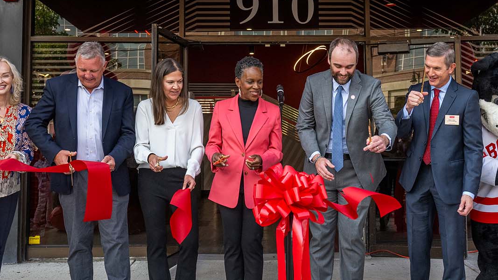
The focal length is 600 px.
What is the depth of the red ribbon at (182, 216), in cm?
403.5
